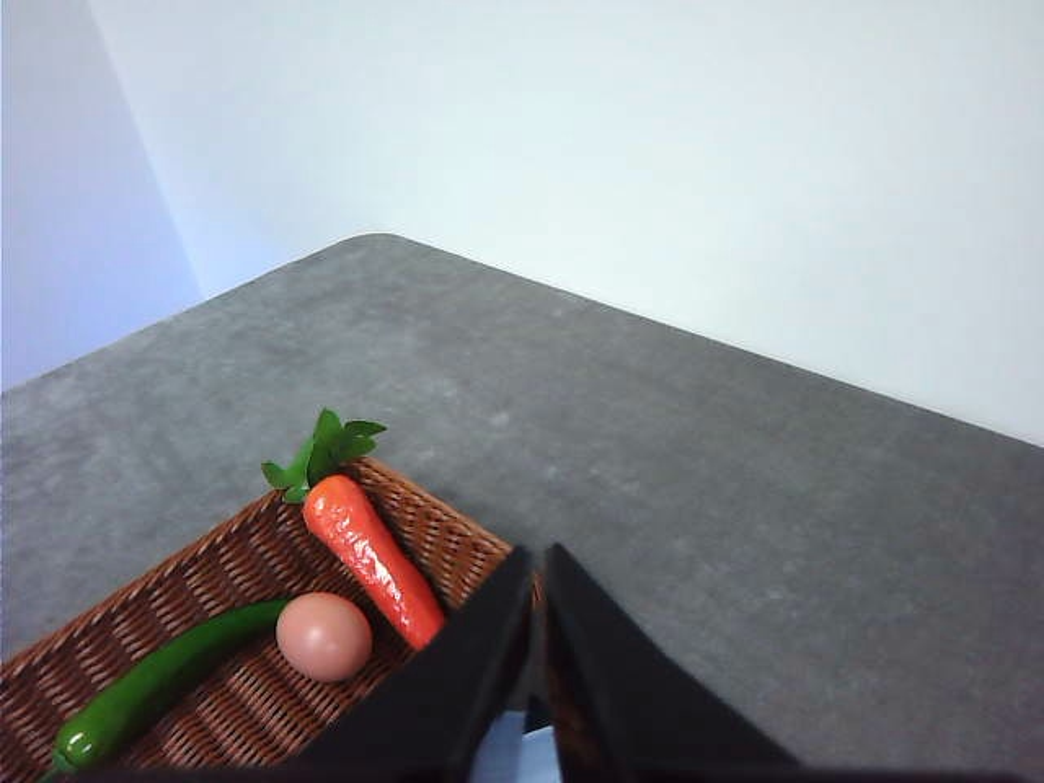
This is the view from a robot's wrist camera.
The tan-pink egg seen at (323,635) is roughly 0.051 metres across.
